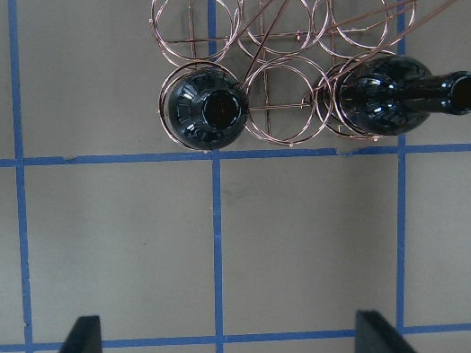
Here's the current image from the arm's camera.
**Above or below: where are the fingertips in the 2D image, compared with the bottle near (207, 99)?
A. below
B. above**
A.

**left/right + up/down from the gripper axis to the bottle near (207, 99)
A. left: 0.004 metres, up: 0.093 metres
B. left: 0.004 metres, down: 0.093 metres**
A.

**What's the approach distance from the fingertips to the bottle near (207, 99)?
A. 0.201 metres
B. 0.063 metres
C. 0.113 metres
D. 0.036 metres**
C.

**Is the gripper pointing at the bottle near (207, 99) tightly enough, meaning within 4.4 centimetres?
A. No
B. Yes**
A.

